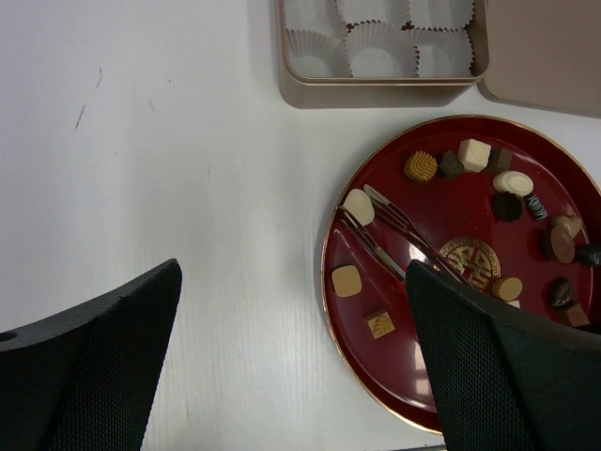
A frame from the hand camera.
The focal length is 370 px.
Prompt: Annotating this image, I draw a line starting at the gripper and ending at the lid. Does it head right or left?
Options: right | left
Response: right

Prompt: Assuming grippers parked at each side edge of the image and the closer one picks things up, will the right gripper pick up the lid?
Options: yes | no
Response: yes

